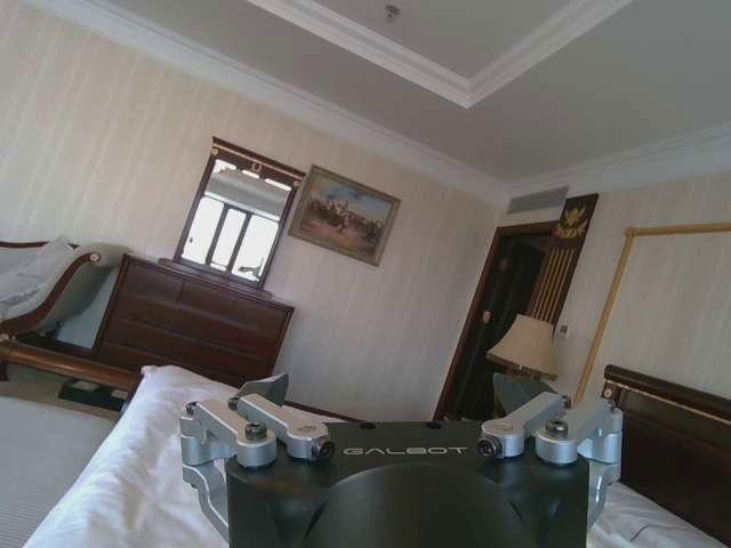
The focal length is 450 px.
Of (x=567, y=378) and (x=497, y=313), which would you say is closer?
(x=567, y=378)

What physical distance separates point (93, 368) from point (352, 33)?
2290 mm

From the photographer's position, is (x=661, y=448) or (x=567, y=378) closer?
(x=661, y=448)

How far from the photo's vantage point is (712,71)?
1943 mm

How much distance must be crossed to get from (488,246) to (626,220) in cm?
151.3

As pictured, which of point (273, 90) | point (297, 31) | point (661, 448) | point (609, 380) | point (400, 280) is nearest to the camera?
point (661, 448)

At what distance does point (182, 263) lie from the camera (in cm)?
340.7

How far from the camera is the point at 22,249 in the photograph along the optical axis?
3.06 metres

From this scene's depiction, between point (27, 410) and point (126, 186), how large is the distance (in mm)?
2348

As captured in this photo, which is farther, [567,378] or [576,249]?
[576,249]

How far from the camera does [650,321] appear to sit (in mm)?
2323

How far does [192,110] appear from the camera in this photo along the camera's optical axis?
11.192ft

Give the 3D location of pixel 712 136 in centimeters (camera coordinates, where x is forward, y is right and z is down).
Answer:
(232.7, 178.9, -75.1)

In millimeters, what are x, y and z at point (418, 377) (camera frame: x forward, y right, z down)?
(4025, 450, 865)

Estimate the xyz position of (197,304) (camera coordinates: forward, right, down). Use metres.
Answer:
(3.036, -1.156, 0.161)

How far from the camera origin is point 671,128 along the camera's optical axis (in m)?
2.44

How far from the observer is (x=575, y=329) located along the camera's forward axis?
280.8 cm

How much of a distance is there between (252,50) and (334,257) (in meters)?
1.64

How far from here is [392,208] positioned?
3.87 metres

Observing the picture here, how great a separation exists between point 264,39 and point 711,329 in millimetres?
3002

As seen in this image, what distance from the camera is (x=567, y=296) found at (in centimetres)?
297.6

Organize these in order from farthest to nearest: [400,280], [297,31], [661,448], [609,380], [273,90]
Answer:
[400,280] → [273,90] → [297,31] → [609,380] → [661,448]

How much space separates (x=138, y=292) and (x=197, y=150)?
120.8 centimetres
